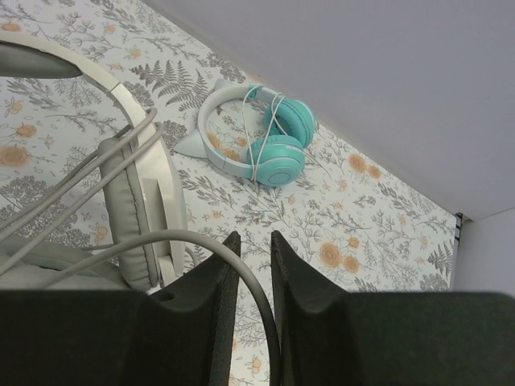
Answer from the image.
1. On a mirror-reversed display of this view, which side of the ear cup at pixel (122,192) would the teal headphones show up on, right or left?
left
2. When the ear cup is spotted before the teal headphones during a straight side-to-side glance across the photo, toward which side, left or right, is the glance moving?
right
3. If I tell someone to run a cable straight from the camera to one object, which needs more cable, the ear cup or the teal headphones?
the teal headphones
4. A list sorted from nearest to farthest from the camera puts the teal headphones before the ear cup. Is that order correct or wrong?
wrong
